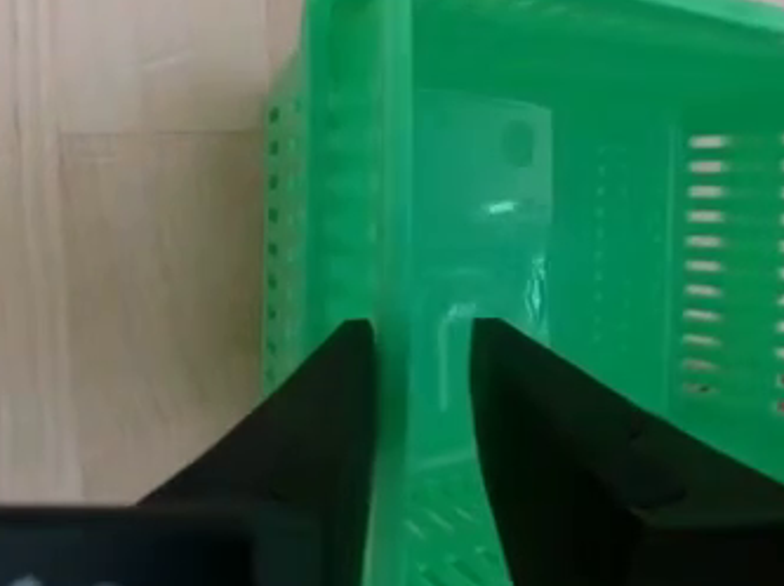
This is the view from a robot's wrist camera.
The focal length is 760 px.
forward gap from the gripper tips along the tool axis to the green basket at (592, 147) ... 0.10 m
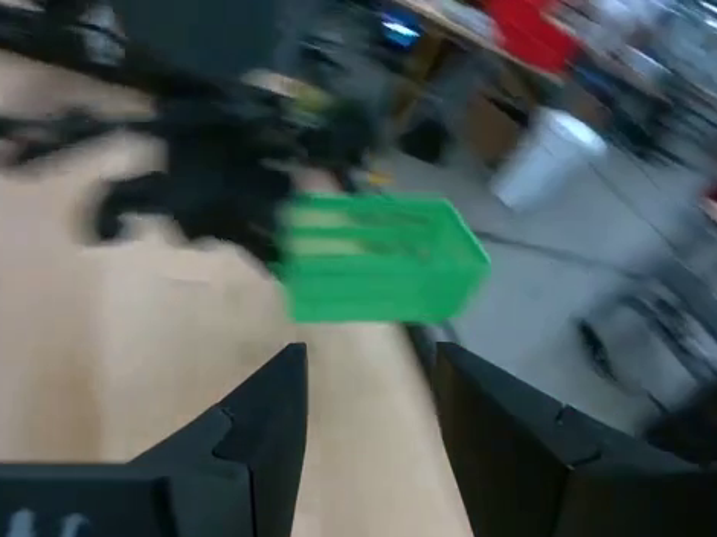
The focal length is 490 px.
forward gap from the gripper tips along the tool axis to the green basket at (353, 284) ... 0.23 m
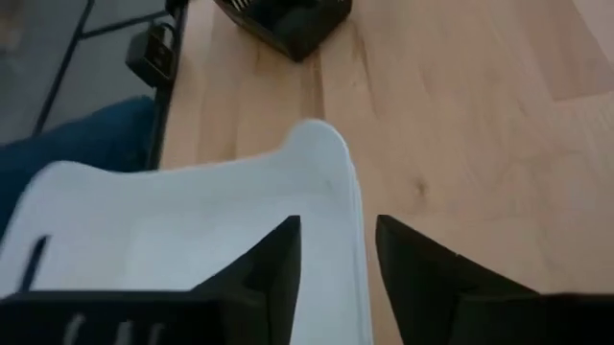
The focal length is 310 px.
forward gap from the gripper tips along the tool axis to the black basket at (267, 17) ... 0.32 m
